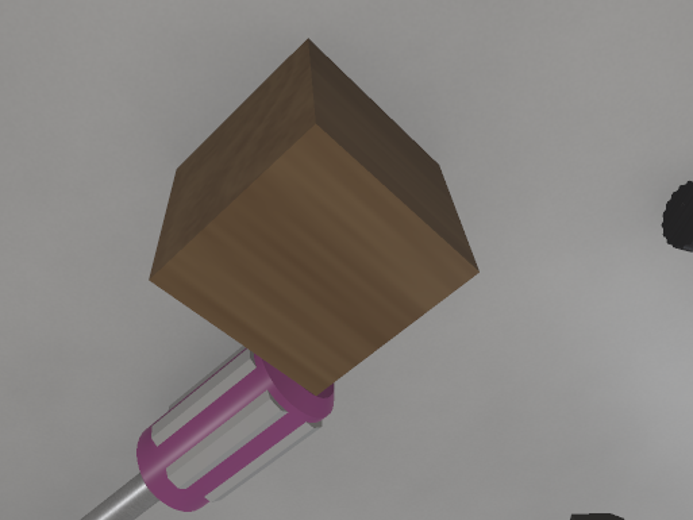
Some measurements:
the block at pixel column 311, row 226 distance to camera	11.5 centimetres
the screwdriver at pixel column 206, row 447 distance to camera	16.2 centimetres
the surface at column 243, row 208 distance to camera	11.3 centimetres
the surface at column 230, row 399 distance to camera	16.1 centimetres
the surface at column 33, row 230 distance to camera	15.5 centimetres
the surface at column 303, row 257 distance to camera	11.8 centimetres
